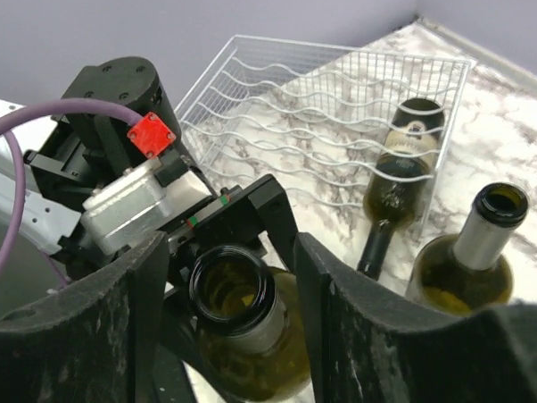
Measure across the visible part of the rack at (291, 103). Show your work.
Real span ≈ 47.1 cm
Edges: (191, 88), (447, 148)
Span in the image = √((447 - 191)² + (148 - 88)²) = 263 px
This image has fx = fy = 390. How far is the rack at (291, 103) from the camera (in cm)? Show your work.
Depth = focal length × real span / span in the image = 390 × 47.1 / 263 = 69.8 cm
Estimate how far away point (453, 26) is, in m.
0.797
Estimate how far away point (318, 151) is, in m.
0.669
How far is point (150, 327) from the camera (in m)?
0.121
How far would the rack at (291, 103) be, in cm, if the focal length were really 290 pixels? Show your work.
Depth = focal length × real span / span in the image = 290 × 47.1 / 263 = 51.9 cm
